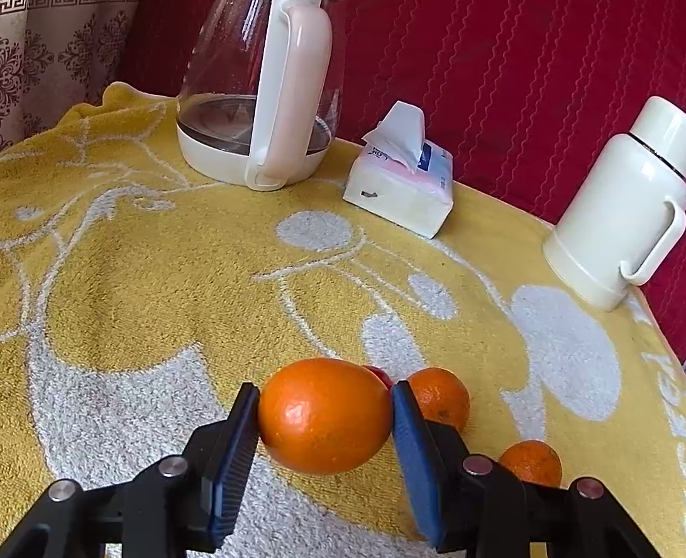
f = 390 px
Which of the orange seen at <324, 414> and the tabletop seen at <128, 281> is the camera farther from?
It would be the tabletop.
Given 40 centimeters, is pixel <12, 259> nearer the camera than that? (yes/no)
Yes.
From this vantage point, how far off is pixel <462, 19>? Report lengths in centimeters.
Roughly 62 centimeters from the viewpoint.
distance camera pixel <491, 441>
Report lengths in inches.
Roughly 8 inches.
